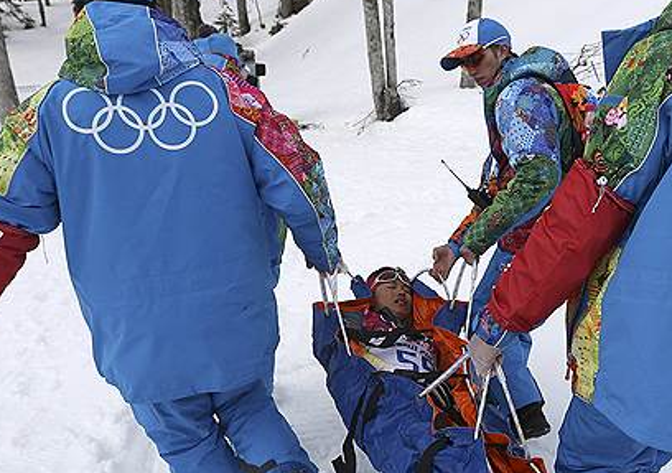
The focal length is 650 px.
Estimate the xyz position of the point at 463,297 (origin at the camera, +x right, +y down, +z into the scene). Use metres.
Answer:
(0.89, 0.42, 4.36)

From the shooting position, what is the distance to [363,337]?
3.09 metres

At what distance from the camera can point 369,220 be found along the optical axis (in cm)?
645

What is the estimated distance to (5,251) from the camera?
2.31 metres

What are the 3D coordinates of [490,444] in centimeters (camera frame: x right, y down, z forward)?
(52, 71, 209)

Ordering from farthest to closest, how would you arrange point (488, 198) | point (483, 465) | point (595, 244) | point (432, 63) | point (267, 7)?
point (267, 7) > point (432, 63) > point (488, 198) > point (483, 465) > point (595, 244)

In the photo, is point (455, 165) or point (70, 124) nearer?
point (70, 124)

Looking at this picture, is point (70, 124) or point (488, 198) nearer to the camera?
point (70, 124)

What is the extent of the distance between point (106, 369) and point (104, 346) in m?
0.08

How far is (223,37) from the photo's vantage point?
12.1 feet

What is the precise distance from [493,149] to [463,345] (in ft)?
2.93

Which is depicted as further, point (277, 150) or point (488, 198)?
point (488, 198)

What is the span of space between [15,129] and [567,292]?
5.64 ft

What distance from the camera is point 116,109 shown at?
215 centimetres

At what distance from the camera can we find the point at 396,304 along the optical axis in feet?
10.8

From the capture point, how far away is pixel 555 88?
2.53 m

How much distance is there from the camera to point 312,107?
15.7 m

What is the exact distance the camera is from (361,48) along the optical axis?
19.5 meters

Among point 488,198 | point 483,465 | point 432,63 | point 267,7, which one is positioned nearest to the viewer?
point 483,465

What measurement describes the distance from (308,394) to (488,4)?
16.6m

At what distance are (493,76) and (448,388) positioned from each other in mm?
1362

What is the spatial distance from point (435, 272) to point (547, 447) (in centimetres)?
98

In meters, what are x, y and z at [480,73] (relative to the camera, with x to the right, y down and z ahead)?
(0.65, -0.72, 2.90)
